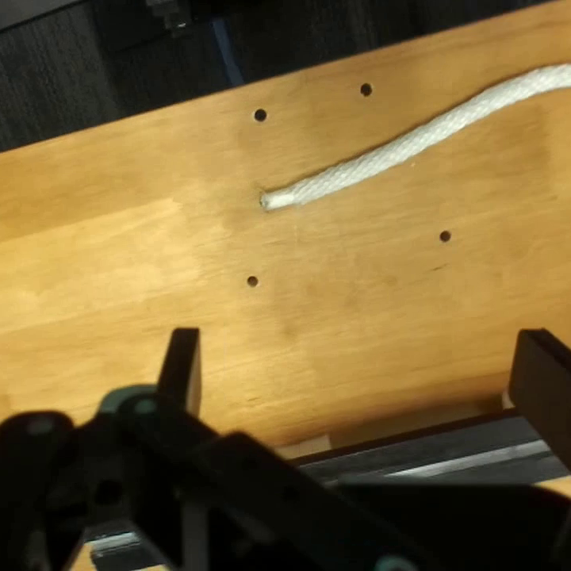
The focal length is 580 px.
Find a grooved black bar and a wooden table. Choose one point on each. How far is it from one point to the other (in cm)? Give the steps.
Grooved black bar: at (431, 446), depth ~ 46.8 cm
Wooden table: at (59, 293), depth ~ 49.4 cm
Offset in the image plane ~ 33.1 cm
Depth offset = 49.4 - 46.8 = 2.6 cm
Straight-line distance = sqrt(offset in the image plane**2 + depth offset**2) = sqrt(33.1**2 + 2.6**2) = 33.2 cm
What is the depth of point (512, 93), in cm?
42.3
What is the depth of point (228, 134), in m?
0.447
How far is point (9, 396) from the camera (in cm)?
52.8
